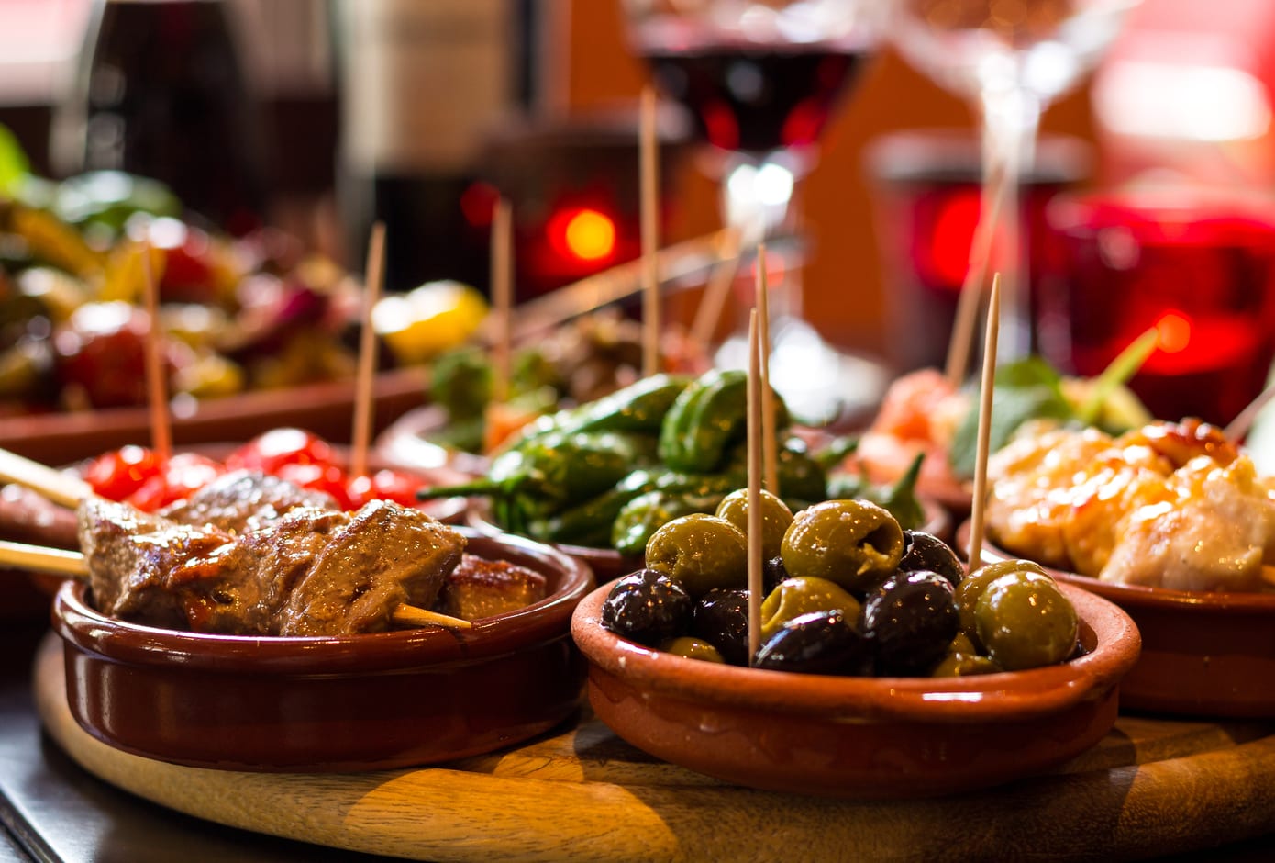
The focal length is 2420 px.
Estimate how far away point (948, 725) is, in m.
0.457
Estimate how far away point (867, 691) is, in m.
0.454
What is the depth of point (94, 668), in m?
0.515
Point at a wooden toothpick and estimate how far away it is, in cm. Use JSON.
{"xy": [755, 487], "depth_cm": 47.6}
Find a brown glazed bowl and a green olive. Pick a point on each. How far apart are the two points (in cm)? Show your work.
Brown glazed bowl: pixel (859, 715), depth ~ 45.4 cm
Green olive: pixel (843, 544), depth ~ 48.5 cm
Difference across the image ~ 3.1 cm
Depth difference = 48.5 - 45.4 = 3.1 cm
Distance = sqrt(difference across the image**2 + depth difference**2) = sqrt(3.1**2 + 3.1**2) = 4.4 cm
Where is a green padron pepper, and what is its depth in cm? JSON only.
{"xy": [555, 473], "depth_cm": 59.2}
